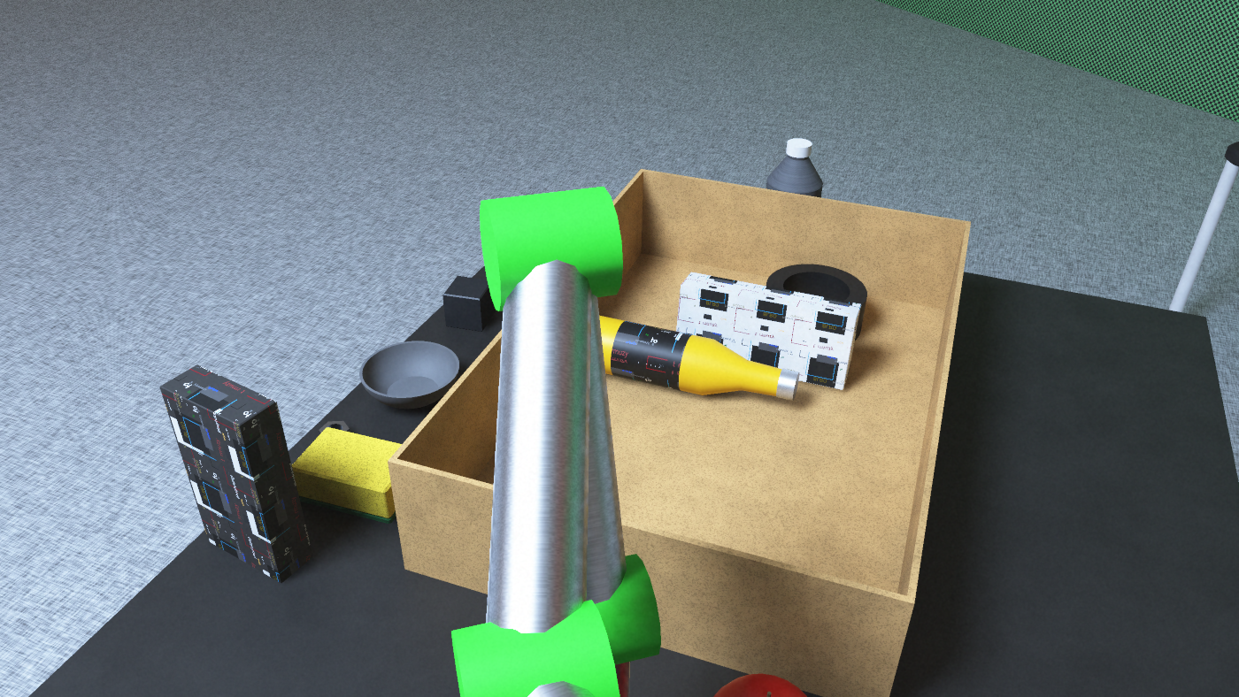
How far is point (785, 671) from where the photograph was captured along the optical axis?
2.361 ft

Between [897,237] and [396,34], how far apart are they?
3485 mm

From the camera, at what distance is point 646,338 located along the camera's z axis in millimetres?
1006

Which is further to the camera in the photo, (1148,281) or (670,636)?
(1148,281)

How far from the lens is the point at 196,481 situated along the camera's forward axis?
2.608 feet

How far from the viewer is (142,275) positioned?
242.3cm

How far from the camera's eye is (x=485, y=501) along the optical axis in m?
0.736

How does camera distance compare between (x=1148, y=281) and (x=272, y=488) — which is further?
(x=1148, y=281)

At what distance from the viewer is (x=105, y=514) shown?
1724 mm

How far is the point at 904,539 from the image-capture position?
85.0 centimetres

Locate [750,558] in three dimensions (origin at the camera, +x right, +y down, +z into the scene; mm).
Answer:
(91, 146, 671)

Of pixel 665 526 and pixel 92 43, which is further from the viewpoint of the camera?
pixel 92 43

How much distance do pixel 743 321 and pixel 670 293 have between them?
0.600 feet

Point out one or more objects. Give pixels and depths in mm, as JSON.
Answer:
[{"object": "cube", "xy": [468, 303], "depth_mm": 1104}, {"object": "sponge", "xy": [348, 474], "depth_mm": 857}]

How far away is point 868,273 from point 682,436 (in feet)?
1.212

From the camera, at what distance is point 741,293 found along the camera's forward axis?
3.369 ft

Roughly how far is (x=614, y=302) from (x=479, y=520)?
0.477 m

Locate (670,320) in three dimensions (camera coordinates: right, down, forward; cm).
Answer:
(6.0, -3.3, 114.3)
